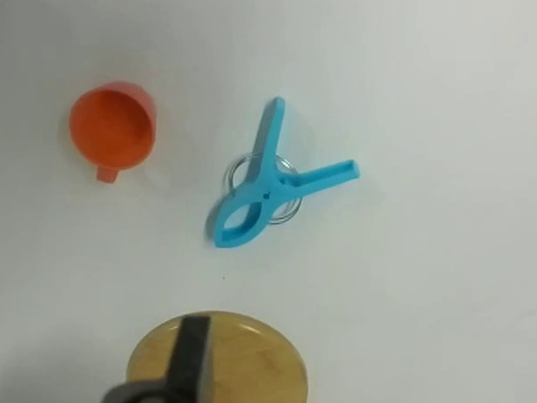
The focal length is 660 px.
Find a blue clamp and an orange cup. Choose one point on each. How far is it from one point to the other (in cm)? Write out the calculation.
Blue clamp: at (274, 188), depth: about 47.9 cm
Orange cup: at (115, 110), depth: about 43.9 cm
Gap across the image: about 11.8 cm
Depth gap = 47.9 - 43.9 = 4.0 cm
Distance = sqrt(gap across the image^2 + depth gap^2) = sqrt(11.8^2 + 4.0^2) = 12.5 cm
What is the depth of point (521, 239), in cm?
51.1
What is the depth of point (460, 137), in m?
0.47
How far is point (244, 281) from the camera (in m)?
0.54
